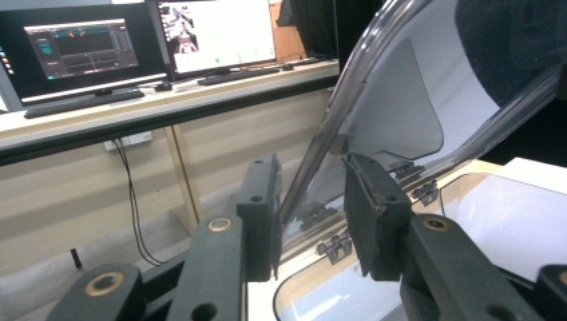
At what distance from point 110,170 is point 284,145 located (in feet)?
2.752

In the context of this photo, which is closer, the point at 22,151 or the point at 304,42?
the point at 22,151

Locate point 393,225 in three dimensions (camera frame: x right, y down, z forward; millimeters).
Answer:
(28, 17, 75)

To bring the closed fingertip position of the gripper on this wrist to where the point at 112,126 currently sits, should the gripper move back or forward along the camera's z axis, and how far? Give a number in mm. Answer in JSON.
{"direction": "forward", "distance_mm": 667}

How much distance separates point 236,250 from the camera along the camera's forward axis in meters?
0.061

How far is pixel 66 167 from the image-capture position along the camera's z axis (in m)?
1.042

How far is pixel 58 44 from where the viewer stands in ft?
4.002

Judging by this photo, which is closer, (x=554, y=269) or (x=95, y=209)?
(x=554, y=269)

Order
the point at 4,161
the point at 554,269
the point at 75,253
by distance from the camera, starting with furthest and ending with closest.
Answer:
the point at 75,253
the point at 4,161
the point at 554,269

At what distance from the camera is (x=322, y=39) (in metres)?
1.802

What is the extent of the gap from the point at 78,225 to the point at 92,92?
2.000 ft

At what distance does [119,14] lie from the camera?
1.296m

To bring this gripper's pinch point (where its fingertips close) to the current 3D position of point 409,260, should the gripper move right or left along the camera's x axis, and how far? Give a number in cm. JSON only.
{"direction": "right", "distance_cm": 2.1}

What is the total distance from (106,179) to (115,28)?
0.700m

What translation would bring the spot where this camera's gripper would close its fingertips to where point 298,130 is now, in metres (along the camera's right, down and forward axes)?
(0.074, -0.178, 1.513)

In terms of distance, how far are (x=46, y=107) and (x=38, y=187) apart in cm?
38.9

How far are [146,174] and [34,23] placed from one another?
75.1 cm

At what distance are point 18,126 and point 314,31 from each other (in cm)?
155.9

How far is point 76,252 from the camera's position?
149.6 cm

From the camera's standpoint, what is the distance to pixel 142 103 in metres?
1.117

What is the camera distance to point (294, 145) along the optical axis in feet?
5.389

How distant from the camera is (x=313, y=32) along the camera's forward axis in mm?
1843

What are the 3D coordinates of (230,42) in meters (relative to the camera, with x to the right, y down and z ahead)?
(-0.288, -0.643, 1.568)

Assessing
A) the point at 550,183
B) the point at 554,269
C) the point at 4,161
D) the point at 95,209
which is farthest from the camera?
the point at 95,209

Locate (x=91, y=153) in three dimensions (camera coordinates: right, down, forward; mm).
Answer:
(-715, -29, 1072)

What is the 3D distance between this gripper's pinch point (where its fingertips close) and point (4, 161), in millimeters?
869

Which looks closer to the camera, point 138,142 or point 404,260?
point 404,260
